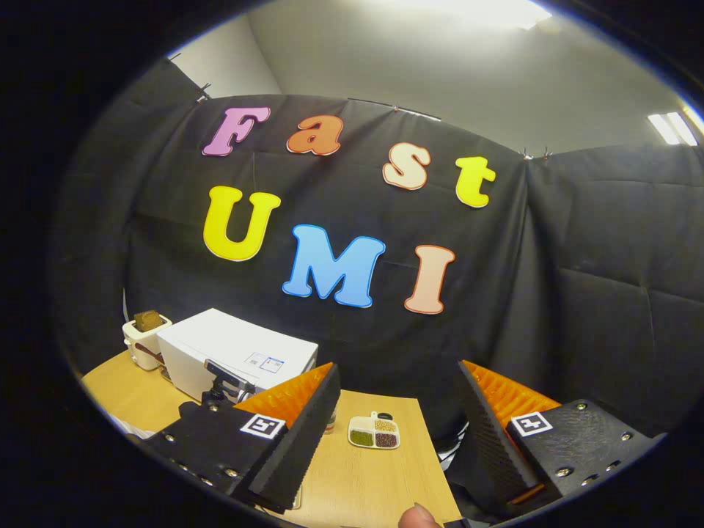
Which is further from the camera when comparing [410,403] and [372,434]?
[410,403]

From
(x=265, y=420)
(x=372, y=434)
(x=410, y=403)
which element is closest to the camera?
(x=265, y=420)

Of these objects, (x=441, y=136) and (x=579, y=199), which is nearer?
(x=579, y=199)

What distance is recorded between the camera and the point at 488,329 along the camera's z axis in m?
0.836

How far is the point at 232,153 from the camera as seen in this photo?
0.870 meters

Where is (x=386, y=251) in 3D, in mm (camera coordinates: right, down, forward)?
(130, -52, 875)

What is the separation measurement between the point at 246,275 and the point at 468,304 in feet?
2.989

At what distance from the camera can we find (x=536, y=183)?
811 mm

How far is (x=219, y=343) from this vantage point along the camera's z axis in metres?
0.514

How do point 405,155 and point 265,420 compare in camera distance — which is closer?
point 265,420

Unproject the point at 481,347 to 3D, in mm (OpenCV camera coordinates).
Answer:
(539, 413, 830)

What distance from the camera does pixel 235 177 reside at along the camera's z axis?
871mm

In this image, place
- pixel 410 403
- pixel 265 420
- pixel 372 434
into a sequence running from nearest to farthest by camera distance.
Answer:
pixel 265 420, pixel 372 434, pixel 410 403

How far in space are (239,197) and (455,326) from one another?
108.3 cm

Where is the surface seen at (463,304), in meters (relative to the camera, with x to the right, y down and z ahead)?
(0.451, 0.190, 0.863)

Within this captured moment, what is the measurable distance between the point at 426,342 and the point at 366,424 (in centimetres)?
44.4

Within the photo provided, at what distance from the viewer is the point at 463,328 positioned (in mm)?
858

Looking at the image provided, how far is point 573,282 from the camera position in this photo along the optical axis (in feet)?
1.759

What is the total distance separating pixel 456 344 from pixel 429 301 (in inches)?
9.87

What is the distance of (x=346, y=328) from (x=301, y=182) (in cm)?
66.7

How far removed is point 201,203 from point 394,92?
1138mm

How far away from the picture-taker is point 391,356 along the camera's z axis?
0.863m

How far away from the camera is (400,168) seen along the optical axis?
886mm
